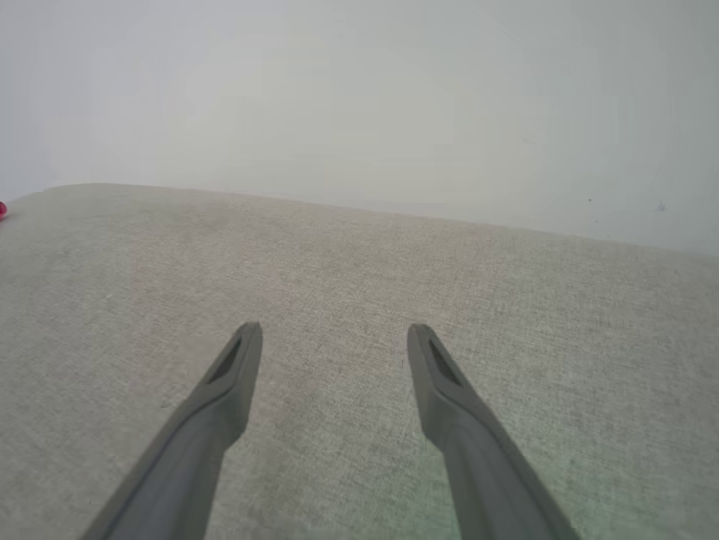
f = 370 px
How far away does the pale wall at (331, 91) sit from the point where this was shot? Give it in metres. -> Somewhere near 0.433m.
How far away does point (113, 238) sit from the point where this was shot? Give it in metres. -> Somewhere near 0.280m.
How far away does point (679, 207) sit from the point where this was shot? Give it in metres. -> Somewhere near 0.373m.
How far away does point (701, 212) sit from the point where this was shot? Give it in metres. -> Somewhere near 0.368m.
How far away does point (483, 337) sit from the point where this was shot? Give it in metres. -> Somewhere near 0.173m.
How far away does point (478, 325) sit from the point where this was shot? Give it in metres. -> Somewhere near 0.180m.
